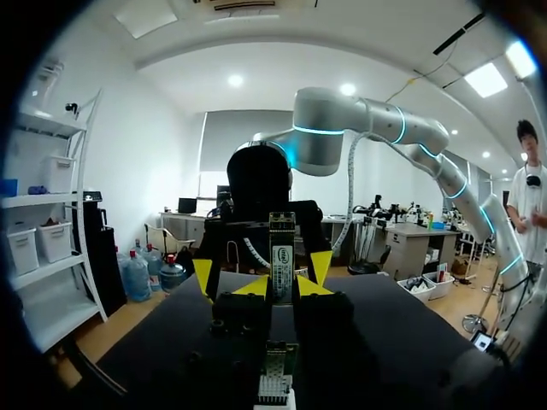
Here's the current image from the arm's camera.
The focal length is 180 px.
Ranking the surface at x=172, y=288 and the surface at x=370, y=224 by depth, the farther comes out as the surface at x=370, y=224.
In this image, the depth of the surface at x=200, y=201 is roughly 295 centimeters.
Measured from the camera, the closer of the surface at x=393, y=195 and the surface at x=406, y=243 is the surface at x=406, y=243.
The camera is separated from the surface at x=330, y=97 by 26 centimeters.
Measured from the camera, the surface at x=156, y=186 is 217 centimeters away.
